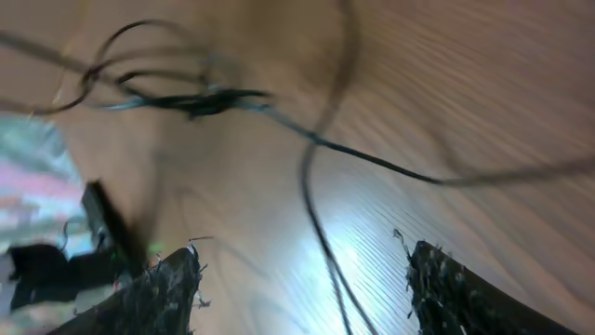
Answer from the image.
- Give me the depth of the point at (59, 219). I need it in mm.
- 1048 millimeters
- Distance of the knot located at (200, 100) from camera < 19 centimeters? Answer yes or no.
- no
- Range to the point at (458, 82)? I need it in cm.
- 25.0 centimeters
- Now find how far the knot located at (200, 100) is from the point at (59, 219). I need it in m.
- 0.953 meters
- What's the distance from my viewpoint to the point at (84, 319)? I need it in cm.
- 6.1 centimeters
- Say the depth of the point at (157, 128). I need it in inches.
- 20.2 inches
